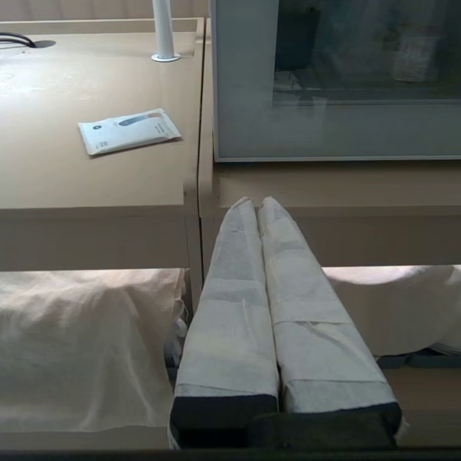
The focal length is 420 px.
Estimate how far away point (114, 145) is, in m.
0.538
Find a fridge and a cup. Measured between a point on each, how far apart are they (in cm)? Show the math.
Fridge: pixel (374, 135), depth ~ 47.3 cm
Cup: pixel (412, 51), depth ~ 41.6 cm
Offset in the image plane ~ 7.2 cm
Depth offset = 47.3 - 41.6 = 5.7 cm
Straight-line distance = sqrt(offset in the image plane**2 + depth offset**2) = sqrt(7.2**2 + 5.7**2) = 9.2 cm
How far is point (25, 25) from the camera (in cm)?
94.2
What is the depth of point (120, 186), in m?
0.475
